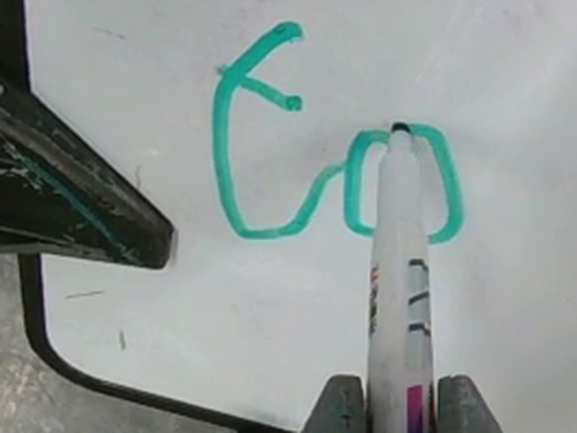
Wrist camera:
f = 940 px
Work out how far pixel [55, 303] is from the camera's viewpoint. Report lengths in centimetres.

25.2

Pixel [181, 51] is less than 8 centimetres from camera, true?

Nope.

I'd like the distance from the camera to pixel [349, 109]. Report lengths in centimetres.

19.0

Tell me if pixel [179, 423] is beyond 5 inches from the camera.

Yep.

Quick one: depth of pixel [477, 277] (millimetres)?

212

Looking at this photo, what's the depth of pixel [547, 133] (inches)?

7.2

